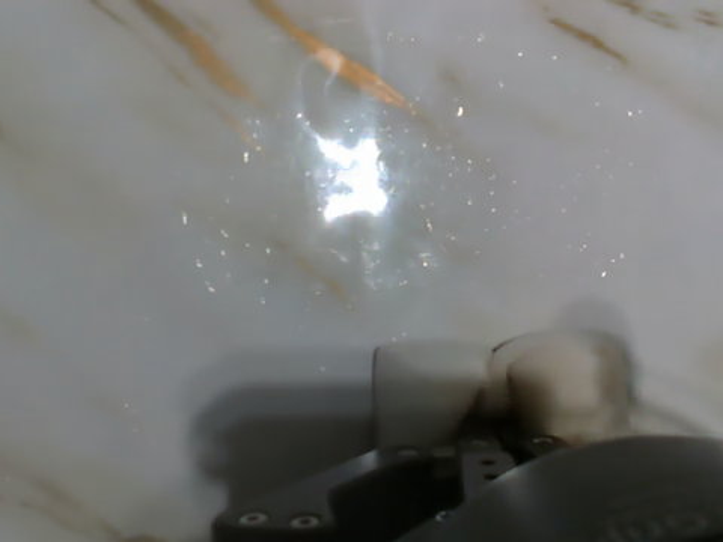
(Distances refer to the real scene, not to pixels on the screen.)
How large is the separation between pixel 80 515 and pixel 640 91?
8.62 inches

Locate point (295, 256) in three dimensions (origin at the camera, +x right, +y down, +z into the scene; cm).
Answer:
(-2.0, -0.4, 21.1)

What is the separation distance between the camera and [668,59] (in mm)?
222

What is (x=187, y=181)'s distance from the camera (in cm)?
20.9

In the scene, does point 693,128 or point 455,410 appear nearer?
point 455,410

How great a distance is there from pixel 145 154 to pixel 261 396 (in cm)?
8.2

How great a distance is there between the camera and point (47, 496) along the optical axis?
0.670 feet

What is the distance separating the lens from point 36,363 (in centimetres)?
20.4

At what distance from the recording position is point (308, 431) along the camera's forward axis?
8.30 inches

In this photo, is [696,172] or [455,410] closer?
[455,410]

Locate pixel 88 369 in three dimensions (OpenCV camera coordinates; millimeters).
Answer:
(-82, 30, 206)

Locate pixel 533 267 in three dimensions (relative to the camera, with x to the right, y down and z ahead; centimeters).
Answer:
(5.5, -0.1, 21.7)

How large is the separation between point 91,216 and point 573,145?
15.2 cm

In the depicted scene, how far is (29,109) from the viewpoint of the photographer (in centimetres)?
20.5

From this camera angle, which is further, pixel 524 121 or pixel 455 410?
pixel 524 121

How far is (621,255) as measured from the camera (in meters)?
0.220

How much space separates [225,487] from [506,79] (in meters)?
0.155

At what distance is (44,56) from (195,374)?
0.105 meters

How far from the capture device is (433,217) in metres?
0.215

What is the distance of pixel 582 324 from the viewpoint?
21.9 cm

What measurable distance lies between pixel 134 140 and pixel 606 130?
0.486ft
